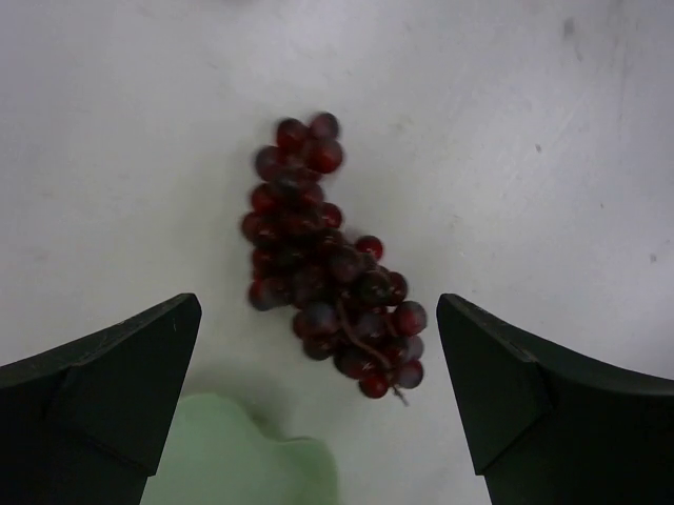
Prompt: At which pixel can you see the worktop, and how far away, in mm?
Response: (527, 126), 260 millimetres

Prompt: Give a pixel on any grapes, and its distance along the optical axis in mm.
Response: (321, 279), 217 millimetres

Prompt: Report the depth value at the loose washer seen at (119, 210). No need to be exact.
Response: Not in the image

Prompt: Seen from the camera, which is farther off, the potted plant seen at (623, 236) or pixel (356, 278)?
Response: Not in this picture

